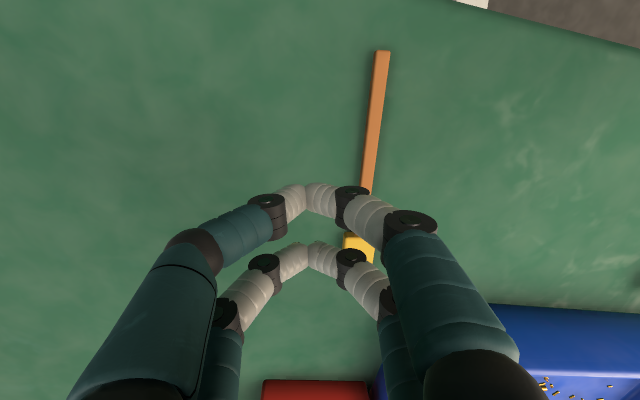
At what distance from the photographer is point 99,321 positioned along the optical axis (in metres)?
0.285

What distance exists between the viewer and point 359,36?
18.7 centimetres

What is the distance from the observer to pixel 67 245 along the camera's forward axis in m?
0.241

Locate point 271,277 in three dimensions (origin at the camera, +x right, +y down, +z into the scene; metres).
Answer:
(-0.024, 0.038, 0.118)

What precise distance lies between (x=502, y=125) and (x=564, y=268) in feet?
0.753

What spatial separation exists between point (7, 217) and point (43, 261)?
5.3cm

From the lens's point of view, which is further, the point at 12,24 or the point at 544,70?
the point at 544,70

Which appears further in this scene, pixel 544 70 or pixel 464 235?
pixel 464 235

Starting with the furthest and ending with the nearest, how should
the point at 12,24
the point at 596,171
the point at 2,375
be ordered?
the point at 2,375
the point at 596,171
the point at 12,24

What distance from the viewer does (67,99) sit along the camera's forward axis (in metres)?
0.189

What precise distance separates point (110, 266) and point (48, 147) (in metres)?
0.128

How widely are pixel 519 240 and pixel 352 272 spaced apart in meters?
0.277

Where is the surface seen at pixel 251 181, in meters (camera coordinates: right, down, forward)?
(-0.066, -0.018, 0.228)

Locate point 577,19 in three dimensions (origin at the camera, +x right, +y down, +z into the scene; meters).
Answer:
(0.893, -0.626, 0.825)

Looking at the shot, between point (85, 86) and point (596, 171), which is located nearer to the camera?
point (85, 86)

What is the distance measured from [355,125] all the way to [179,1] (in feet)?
0.519

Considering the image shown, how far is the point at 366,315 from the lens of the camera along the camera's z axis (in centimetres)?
31.5

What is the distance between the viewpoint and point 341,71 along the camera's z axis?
196 mm

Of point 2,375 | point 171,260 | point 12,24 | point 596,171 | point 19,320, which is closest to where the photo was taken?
point 171,260

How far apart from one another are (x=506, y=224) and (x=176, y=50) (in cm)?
36.4

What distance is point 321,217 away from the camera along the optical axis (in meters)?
0.250

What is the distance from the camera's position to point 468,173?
242 mm

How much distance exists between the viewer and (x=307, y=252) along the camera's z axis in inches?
5.30
